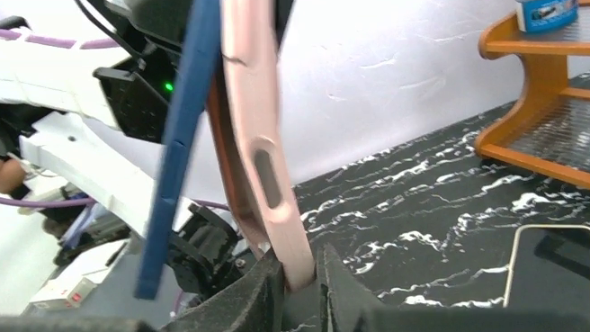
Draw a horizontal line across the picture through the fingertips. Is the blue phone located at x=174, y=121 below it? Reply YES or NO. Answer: NO
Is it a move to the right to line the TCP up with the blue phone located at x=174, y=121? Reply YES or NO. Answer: NO
